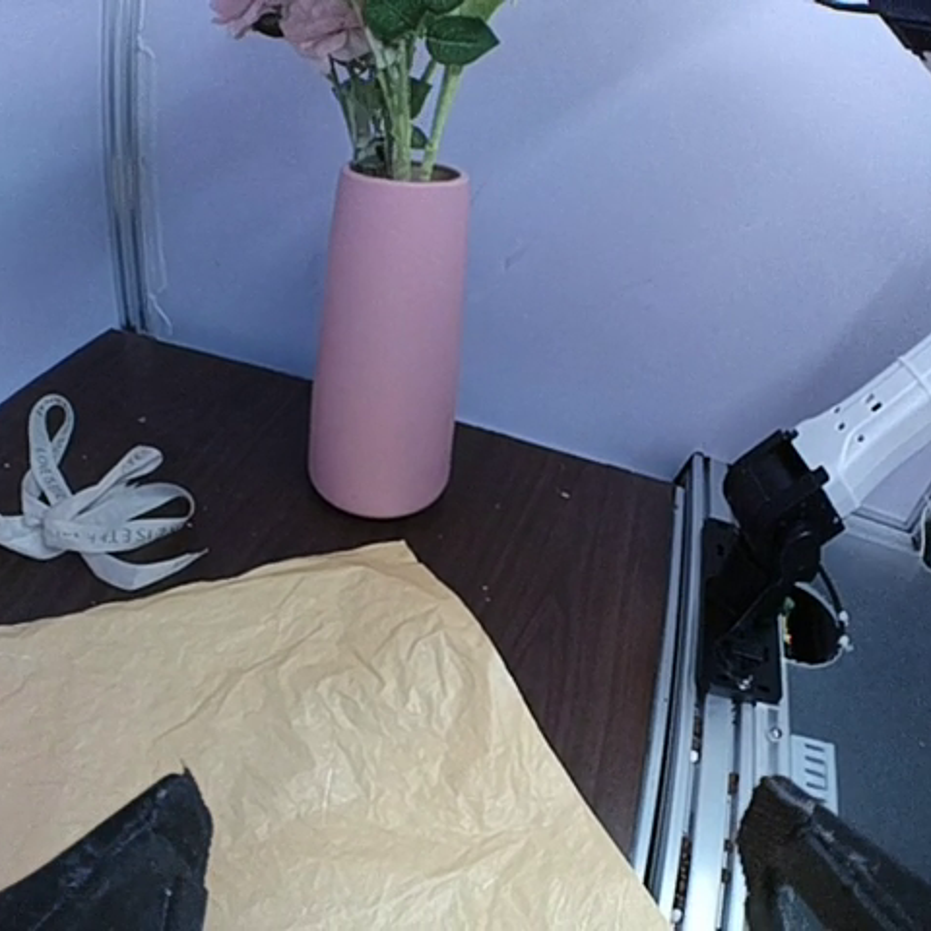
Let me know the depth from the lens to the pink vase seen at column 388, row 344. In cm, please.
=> 44.0 centimetres
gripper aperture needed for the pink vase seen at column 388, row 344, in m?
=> 0.102 metres
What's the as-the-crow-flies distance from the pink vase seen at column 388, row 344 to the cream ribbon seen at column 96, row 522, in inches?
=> 10.8 inches
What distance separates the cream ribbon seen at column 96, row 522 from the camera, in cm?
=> 46.2 centimetres
